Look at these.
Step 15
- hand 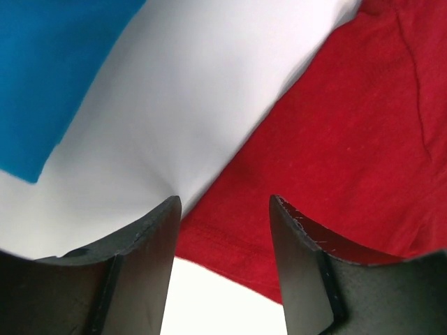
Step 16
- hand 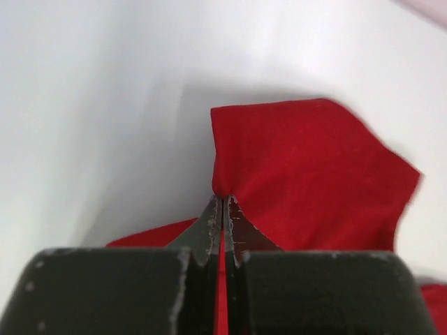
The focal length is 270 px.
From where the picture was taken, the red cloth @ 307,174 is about 18.8 centimetres away.
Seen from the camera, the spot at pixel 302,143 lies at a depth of 18.0 centimetres.
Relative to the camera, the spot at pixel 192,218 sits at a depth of 17.8 centimetres.
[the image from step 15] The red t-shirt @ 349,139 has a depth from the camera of 17.2 centimetres.
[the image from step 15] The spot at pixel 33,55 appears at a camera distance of 9.2 centimetres.
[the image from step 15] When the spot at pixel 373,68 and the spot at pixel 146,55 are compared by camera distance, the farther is the spot at pixel 373,68.
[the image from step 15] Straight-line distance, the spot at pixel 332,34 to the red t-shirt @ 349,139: 6.4 centimetres.
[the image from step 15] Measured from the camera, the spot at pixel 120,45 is 11.5 centimetres away.
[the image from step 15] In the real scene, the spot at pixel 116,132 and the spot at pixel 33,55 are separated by 4.4 centimetres, point to point.
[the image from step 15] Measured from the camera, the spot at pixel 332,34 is 14.4 centimetres away.
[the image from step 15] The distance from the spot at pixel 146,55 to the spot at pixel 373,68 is 12.7 centimetres.
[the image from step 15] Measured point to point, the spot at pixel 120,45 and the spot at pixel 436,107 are 19.9 centimetres apart.
